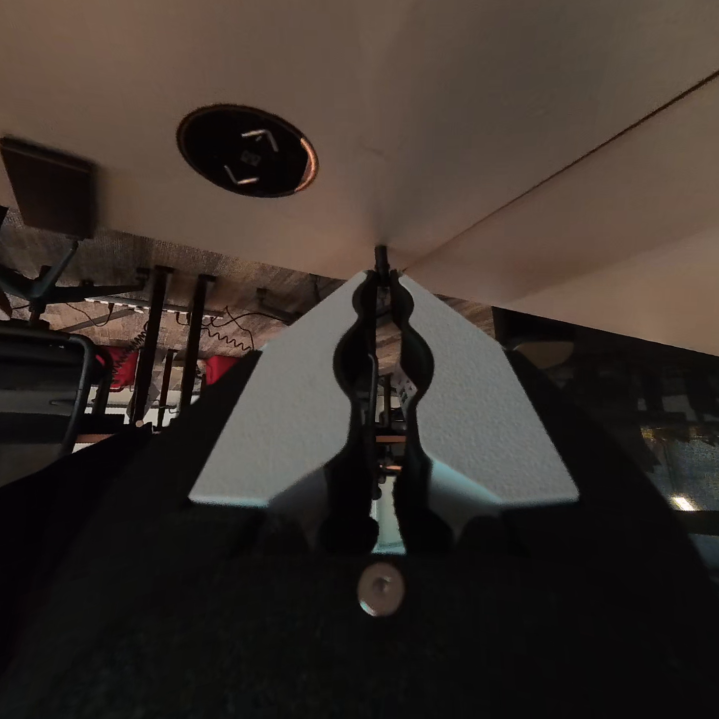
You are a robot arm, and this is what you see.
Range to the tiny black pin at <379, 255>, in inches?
About 5.9 inches
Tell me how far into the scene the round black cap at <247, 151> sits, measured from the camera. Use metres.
About 0.101 metres
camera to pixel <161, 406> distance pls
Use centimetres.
About 355.5 centimetres
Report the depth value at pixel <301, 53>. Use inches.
About 2.9 inches
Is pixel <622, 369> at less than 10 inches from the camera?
Nope
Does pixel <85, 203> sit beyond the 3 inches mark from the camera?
Yep
